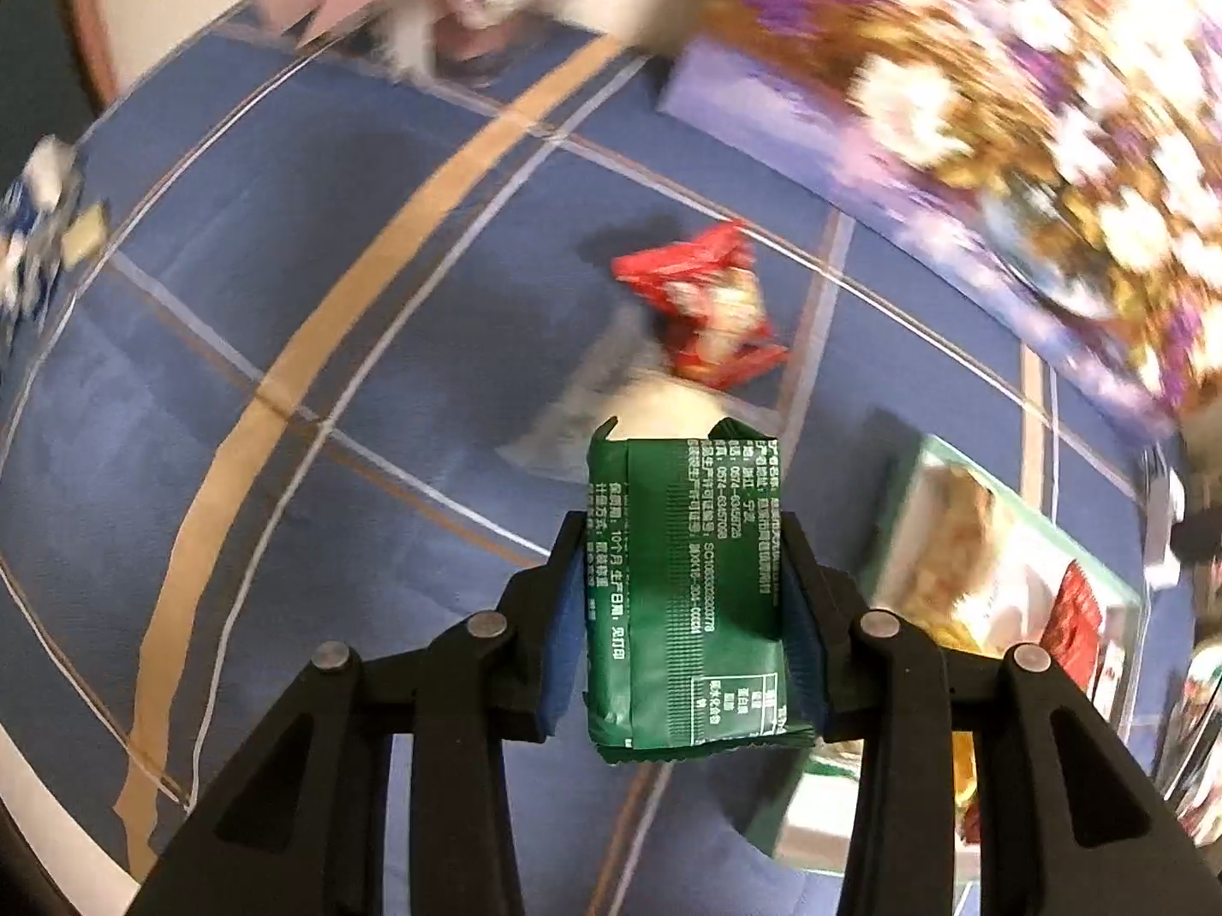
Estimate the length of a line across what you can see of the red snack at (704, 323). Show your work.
Actual size ≈ 7.5 cm
Edges: (677, 243), (726, 387)
Apparent size = √((726 − 677)² + (387 − 243)²) = 152 px
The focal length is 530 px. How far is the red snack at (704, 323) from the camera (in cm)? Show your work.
Distance from the camera = focal length × actual size ÷ apparent size = 530 × 7.5 ÷ 152 = 26.2 cm
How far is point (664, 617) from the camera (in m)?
0.097
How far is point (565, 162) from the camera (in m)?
0.300
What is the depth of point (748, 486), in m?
0.104
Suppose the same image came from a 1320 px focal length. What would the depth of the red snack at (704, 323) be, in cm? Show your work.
Distance from the camera = focal length × actual size ÷ apparent size = 1320 × 7.5 ÷ 152 = 65.1 cm
